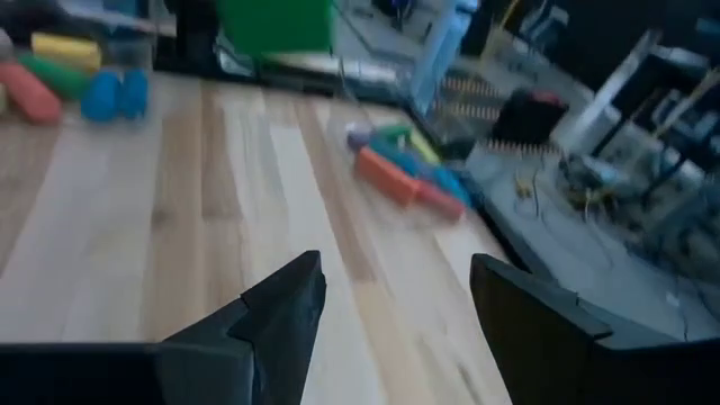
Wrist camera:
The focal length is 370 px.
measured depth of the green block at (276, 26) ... 3.9 inches
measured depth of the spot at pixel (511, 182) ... 110.4 inches
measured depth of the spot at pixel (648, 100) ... 122.6 inches
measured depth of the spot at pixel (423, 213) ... 19.1 inches
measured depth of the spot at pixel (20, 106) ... 14.4 inches
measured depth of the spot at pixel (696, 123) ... 115.9 inches
